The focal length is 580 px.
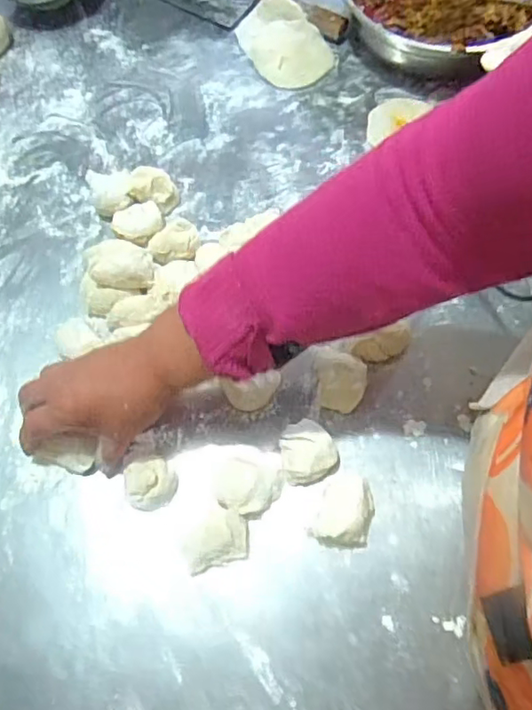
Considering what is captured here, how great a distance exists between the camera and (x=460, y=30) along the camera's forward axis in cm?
61.5

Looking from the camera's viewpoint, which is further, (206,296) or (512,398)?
(206,296)

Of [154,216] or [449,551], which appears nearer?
[449,551]

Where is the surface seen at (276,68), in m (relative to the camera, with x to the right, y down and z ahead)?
(0.013, -0.346, 0.678)

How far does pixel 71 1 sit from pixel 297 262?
0.579 metres

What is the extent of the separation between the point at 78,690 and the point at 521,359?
0.419m

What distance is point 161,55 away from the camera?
2.270 feet

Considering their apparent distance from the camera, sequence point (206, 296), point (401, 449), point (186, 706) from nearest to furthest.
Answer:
1. point (206, 296)
2. point (186, 706)
3. point (401, 449)

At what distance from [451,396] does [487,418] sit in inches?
7.04

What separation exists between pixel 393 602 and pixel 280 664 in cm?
10.4

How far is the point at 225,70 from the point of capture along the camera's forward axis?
682mm

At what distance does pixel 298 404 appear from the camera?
54.8cm

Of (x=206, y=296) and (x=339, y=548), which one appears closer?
(x=206, y=296)

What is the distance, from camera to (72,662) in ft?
1.538

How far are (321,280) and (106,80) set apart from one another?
0.480m

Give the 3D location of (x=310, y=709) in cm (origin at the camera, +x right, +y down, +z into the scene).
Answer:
(3.4, 27.3, 46.0)

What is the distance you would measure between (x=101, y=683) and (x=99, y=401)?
0.731 ft

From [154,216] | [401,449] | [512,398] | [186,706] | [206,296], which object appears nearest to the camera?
[512,398]

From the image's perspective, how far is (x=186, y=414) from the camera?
54.1 cm

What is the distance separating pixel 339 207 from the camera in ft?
1.144

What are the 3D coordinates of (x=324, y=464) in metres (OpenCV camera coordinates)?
(0.051, 0.095, 0.511)

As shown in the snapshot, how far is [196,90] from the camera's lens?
66.7 centimetres

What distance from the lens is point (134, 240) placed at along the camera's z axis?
23.01 inches
